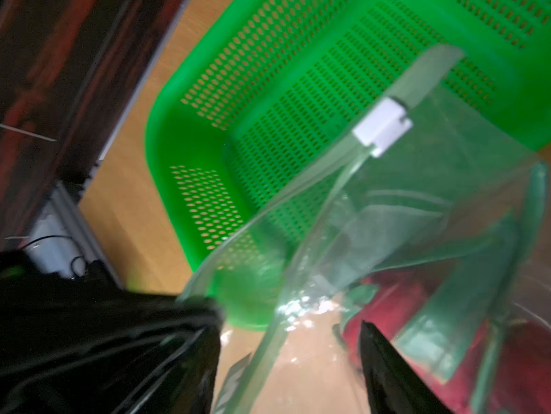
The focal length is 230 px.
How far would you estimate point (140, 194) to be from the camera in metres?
0.415

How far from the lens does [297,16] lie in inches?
10.15

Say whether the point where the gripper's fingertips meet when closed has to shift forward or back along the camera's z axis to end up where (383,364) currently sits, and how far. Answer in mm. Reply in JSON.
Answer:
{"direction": "back", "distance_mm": 20}

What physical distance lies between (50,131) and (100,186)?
133mm

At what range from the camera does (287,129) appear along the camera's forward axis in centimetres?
30.0

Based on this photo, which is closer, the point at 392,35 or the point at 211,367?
the point at 211,367

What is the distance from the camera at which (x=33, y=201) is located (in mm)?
513

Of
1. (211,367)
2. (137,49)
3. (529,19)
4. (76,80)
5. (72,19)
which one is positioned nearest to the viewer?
(211,367)

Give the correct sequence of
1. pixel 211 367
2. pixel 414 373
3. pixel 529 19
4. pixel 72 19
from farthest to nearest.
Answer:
pixel 72 19 → pixel 529 19 → pixel 211 367 → pixel 414 373

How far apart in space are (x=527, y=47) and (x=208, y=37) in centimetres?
30.4

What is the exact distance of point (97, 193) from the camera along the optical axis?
46.7cm

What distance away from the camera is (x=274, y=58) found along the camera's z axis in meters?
0.283

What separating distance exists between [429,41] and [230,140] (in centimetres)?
26.1

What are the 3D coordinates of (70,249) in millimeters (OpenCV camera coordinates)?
(-401, 77, 468)

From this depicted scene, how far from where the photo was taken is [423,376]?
0.176 metres

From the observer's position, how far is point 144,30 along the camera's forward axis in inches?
18.18

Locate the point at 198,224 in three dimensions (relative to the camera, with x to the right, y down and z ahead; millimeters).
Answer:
(-80, 17, 244)

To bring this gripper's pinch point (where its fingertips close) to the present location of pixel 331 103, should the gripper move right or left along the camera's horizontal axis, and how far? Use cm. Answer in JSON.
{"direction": "right", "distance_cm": 6.5}

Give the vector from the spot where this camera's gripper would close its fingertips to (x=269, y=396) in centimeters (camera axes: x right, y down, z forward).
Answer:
(-1.1, 16.2, 18.4)

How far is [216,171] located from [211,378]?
25.7 cm

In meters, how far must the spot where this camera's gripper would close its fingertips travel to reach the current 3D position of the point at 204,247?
0.155

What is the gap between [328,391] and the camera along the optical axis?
25.3cm

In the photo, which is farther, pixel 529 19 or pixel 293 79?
pixel 293 79

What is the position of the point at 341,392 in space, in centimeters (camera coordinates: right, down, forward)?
(7.1, 18.6, 24.7)

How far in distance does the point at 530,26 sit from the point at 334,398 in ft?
1.246

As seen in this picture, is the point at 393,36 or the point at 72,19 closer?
the point at 393,36

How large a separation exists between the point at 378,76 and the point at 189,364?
0.988ft
